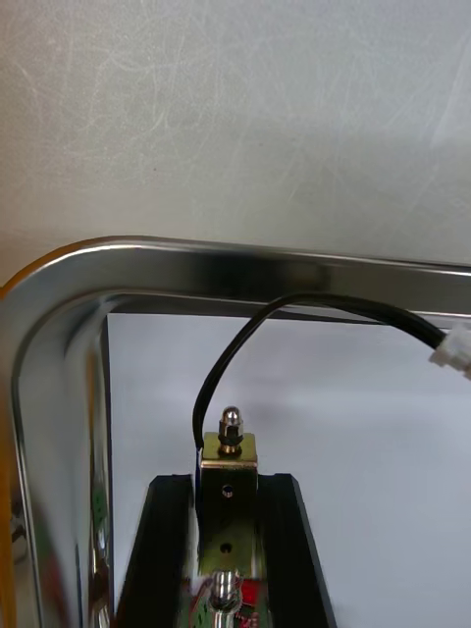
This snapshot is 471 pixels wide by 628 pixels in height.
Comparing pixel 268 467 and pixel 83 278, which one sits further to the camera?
pixel 268 467

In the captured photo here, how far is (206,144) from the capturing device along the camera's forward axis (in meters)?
0.102

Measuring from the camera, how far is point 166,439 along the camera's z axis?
0.419 feet

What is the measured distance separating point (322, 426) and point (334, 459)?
15 mm

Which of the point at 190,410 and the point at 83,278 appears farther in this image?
the point at 190,410

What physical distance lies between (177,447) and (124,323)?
0.047m

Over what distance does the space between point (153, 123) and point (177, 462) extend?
0.106 m

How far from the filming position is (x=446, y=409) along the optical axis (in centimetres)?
13.1

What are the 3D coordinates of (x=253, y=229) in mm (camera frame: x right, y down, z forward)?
(8, -21, 110)

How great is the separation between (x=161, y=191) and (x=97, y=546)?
0.125 m

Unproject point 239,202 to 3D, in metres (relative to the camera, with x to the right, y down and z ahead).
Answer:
(0.004, -0.028, 0.107)

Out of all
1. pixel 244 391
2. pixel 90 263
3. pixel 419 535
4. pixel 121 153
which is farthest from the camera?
pixel 419 535

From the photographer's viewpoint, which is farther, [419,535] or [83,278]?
[419,535]

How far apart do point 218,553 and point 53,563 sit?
57 millimetres

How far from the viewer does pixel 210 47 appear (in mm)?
95

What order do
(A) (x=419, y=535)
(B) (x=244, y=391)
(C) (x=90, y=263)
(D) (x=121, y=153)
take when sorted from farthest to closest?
(A) (x=419, y=535), (B) (x=244, y=391), (D) (x=121, y=153), (C) (x=90, y=263)

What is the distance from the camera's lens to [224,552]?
0.097 metres

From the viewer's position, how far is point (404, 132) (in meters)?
0.104

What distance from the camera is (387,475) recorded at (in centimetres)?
13.8

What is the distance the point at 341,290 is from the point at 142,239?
0.044 meters

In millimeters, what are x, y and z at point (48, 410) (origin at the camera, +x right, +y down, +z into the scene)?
(-47, 28, 101)

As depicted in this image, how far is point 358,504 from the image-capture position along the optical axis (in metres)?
0.142

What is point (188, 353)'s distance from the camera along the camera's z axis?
118 mm
